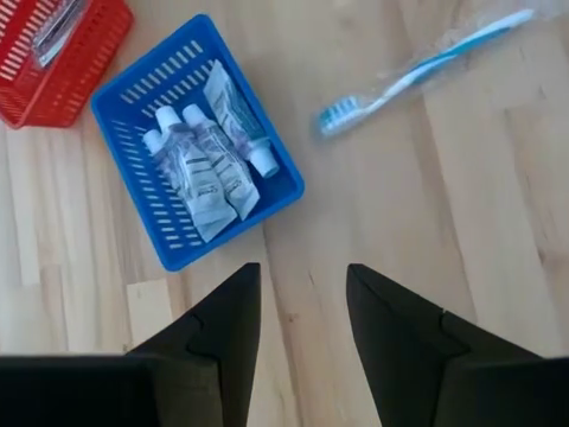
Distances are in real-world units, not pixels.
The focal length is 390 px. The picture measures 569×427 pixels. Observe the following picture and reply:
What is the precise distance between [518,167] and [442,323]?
0.240 metres

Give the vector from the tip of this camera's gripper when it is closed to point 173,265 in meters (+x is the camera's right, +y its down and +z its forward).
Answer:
(-0.082, 0.015, 0.151)

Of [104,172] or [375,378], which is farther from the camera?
[104,172]

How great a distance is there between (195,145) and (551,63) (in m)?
0.257

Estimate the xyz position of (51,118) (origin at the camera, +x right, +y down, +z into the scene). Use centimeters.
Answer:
(-20.7, -8.5, 33.2)

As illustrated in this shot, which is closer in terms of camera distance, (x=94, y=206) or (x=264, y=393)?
(x=264, y=393)

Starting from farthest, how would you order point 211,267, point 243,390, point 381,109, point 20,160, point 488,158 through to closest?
point 20,160
point 211,267
point 381,109
point 488,158
point 243,390

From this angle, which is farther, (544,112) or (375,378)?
(544,112)

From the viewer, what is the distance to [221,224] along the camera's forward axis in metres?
0.292

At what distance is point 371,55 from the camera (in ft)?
0.974

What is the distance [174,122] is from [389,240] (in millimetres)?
185

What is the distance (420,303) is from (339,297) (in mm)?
212

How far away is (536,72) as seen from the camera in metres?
0.268

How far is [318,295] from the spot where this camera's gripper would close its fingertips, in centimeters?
18.7

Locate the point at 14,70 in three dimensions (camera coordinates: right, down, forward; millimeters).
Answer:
(-272, -144, 374)

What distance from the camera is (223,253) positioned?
313 millimetres

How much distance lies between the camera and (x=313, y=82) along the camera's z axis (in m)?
0.307

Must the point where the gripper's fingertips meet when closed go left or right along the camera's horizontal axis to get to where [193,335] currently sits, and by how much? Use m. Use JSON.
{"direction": "left", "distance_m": 0.022}

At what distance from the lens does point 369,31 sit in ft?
0.982

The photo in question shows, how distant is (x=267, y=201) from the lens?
301 millimetres

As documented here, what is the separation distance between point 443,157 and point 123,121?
24.9 centimetres

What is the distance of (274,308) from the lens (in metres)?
0.298

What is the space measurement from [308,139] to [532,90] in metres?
0.157

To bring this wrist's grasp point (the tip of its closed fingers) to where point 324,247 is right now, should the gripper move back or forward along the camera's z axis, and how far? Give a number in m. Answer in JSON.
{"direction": "forward", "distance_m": 0.183}

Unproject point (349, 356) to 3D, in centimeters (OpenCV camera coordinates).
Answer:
(4.7, 10.5, 28.1)

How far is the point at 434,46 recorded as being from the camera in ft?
0.939

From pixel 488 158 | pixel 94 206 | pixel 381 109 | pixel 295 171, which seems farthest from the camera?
pixel 94 206
